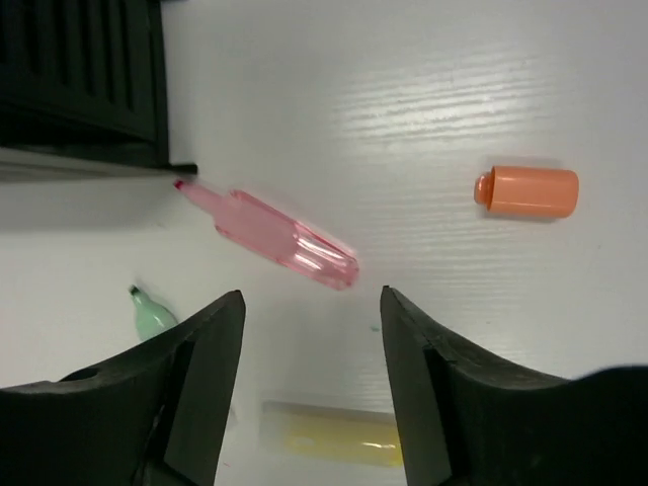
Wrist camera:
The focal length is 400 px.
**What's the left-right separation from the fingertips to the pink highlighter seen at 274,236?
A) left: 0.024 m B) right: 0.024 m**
A) left: 0.024 m

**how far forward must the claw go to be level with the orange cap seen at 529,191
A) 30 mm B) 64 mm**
B) 64 mm

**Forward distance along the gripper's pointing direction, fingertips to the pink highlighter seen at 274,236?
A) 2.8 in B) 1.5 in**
A) 2.8 in

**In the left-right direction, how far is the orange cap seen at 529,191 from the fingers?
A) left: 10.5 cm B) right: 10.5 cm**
B) right: 10.5 cm

